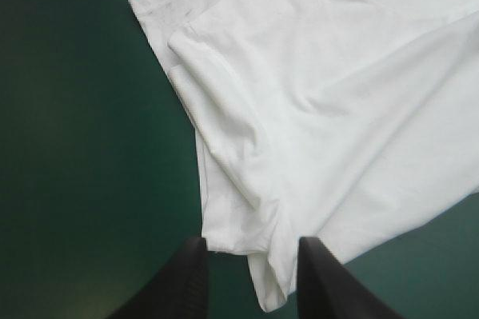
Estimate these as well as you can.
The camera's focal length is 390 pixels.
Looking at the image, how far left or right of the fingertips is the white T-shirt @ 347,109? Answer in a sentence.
To line the gripper up with the white T-shirt @ 347,109, it needs to move 8.9 centimetres right.
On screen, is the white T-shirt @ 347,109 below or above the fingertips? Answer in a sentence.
In the photo, the white T-shirt @ 347,109 is above the fingertips.
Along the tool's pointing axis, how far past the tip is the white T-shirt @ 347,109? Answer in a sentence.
Along the tool axis, the white T-shirt @ 347,109 sits beyond the tool tip by 25.6 centimetres.
